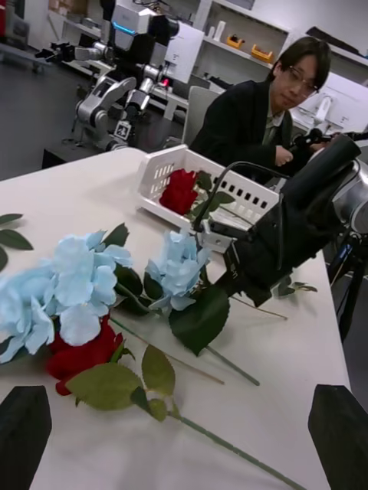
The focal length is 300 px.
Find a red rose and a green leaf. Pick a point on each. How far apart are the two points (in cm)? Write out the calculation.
Red rose: at (179, 194), depth ≈ 67.5 cm
Green leaf: at (198, 325), depth ≈ 38.7 cm
Difference in the image plane ≈ 21.9 cm
Depth difference = 67.5 − 38.7 = 28.8 cm
Distance = √(difference in the image plane² + depth difference²) = √(21.9² + 28.8²) = 36.2 cm
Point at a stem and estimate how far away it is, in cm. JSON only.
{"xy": [184, 421], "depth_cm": 31.8}
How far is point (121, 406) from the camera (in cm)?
29.3
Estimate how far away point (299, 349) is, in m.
0.50
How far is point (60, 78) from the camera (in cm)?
507.4
